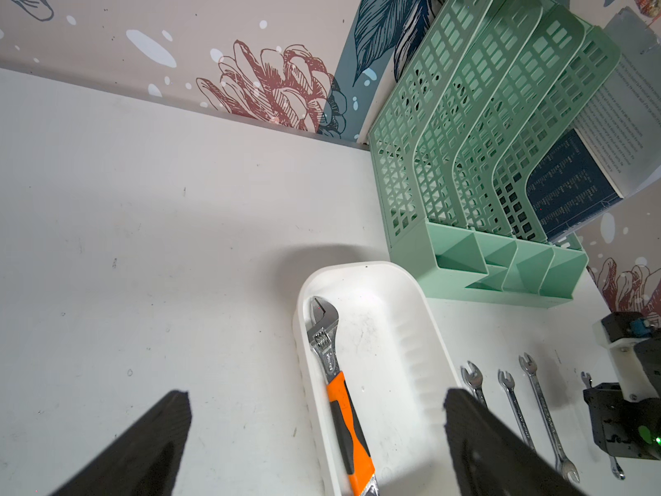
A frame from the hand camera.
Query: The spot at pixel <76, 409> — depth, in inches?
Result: 9.2 inches
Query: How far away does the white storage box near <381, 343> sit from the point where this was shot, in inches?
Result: 14.6 inches
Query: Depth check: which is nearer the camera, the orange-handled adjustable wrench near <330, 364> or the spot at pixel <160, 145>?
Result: The orange-handled adjustable wrench near <330, 364>
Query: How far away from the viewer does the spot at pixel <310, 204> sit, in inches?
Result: 17.1 inches
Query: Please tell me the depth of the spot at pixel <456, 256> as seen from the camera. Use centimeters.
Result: 42.2 centimeters
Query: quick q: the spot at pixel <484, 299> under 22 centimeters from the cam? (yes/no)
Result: No
